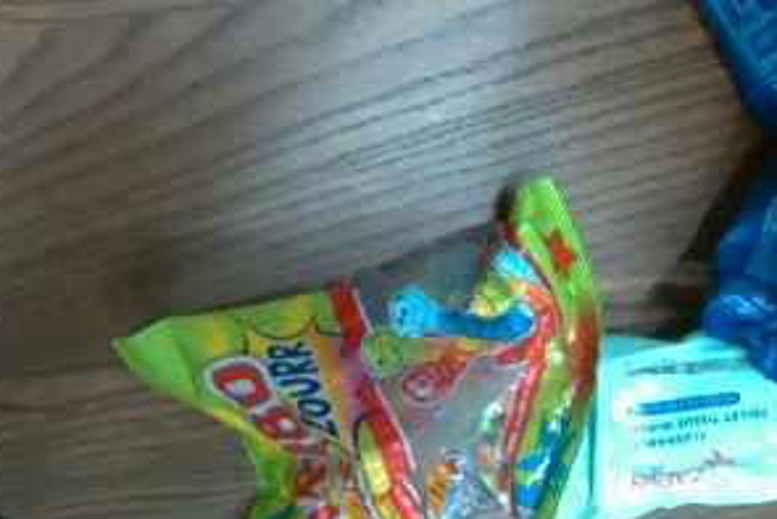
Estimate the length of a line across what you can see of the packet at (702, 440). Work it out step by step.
True span ≈ 6.6 cm
Edge pixels: (691, 337), (709, 504)
Span in the image = sqrt((709 - 691)^2 + (504 - 337)^2) = 168 px
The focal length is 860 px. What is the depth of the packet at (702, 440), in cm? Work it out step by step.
Distance = focal length * true span / span in the image = 860 * 6.6 / 168 = 33.8 cm
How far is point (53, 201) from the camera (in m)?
0.306
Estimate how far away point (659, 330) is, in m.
0.357
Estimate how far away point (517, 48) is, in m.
0.331
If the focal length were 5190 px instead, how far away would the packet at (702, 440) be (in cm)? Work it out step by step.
Distance = focal length * true span / span in the image = 5190 * 6.6 / 168 = 203.9 cm
